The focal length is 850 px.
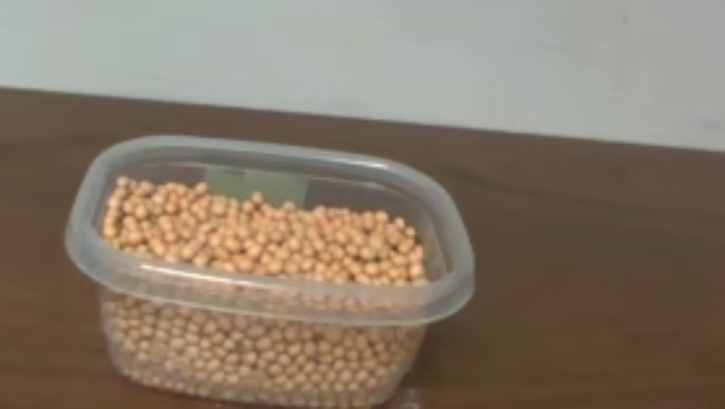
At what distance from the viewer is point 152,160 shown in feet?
1.231

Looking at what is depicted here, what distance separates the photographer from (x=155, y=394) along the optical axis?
1.109 feet

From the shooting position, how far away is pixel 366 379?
1.119 ft

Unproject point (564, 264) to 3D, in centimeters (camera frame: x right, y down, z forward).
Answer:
(11.0, 3.4, 50.3)

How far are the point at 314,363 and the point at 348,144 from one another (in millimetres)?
282

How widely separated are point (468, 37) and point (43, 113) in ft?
0.982

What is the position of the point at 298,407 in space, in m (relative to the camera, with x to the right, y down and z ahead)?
(-0.027, 0.084, 0.350)

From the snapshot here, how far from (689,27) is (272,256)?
423 millimetres

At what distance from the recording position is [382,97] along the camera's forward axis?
2.066ft

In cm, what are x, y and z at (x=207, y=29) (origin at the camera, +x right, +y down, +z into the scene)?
(-10.8, -12.1, 58.2)

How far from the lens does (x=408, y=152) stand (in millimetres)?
598

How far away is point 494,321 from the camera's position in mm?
437

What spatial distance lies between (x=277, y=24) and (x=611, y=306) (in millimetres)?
284

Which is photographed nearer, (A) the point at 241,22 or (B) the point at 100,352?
(B) the point at 100,352

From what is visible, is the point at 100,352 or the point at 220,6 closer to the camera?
the point at 100,352

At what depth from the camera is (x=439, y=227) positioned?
0.364 metres

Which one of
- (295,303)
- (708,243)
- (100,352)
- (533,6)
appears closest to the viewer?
(295,303)

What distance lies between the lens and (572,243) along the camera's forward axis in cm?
52.7

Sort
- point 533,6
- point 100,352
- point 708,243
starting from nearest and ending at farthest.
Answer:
point 100,352 < point 708,243 < point 533,6

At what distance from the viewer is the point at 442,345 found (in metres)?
0.411

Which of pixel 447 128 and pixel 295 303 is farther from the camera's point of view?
pixel 447 128

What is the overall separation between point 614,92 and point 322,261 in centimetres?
38.4

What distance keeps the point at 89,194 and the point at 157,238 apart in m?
0.033
